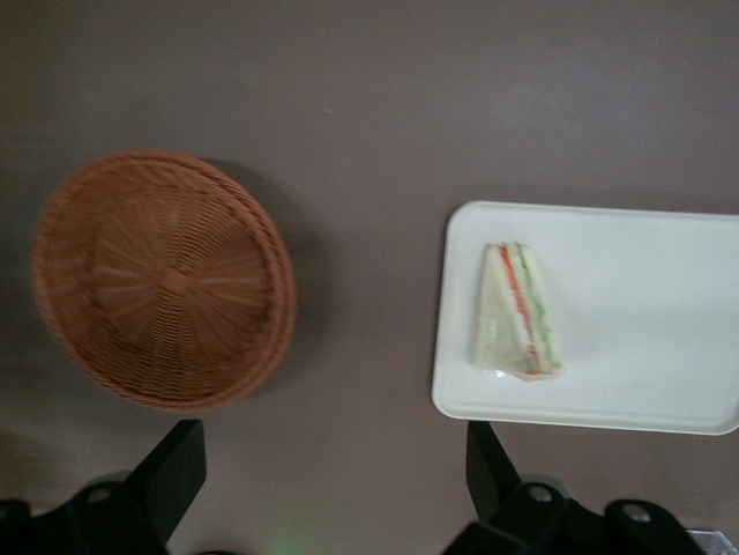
I need to know if the surface at (435, 444) is closer than 100 cm to the camera. Answer yes or no.
=> Yes.
Estimate the depth separation of the surface at (218, 399) relative to the surface at (635, 526). I need it in cm.
=> 42.0 cm.
Range to the surface at (206, 505)? I need it in cm.
=> 62.5 cm.
Tell me how far into the scene the surface at (413, 274) sits, measured from the camera. I need it in cm.
=> 51.7 cm.
What is the depth value of the surface at (151, 392)? I need it in cm.
=> 52.7 cm.
How far back from the lens is the surface at (260, 178)? I need it in cm.
=> 49.8 cm.
